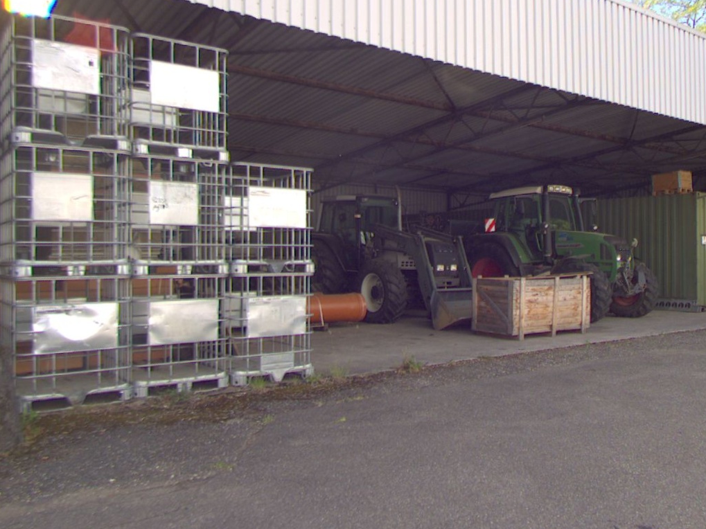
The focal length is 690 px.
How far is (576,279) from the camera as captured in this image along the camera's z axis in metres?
11.8

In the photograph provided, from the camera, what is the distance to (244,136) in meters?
19.1

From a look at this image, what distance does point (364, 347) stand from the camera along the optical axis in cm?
1012

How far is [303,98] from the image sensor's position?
1603 cm

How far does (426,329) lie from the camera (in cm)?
1255

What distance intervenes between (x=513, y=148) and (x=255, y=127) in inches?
343

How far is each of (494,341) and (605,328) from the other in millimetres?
2905

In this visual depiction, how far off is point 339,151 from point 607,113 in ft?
26.4

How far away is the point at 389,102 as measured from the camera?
54.7 feet

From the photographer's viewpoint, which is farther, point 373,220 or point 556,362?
point 373,220

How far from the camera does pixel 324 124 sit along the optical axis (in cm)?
1808

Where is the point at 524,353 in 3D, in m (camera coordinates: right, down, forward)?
(2.42, 1.20, 9.55)

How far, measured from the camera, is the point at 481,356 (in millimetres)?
9189

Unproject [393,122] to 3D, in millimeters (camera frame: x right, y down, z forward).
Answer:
(1133, -3693, 18453)

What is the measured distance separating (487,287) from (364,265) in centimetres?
333

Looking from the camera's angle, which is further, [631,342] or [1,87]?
[631,342]

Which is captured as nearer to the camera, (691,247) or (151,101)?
(151,101)

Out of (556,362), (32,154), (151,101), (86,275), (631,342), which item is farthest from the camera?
(631,342)

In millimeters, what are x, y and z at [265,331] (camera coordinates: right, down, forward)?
(-926, 691, 7483)

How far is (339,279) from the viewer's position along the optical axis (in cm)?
1566

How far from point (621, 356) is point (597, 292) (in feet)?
14.6

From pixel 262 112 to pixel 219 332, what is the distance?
1024 centimetres

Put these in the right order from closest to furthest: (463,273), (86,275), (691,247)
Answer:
(86,275)
(463,273)
(691,247)
